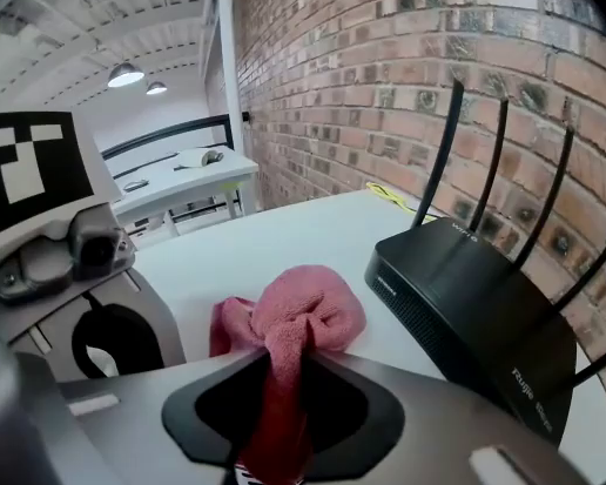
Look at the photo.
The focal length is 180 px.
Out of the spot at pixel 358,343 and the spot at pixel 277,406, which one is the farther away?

The spot at pixel 358,343

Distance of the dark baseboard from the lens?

Dark baseboard not visible

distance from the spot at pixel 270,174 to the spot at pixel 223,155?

~0.482 meters

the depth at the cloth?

~0.101 meters

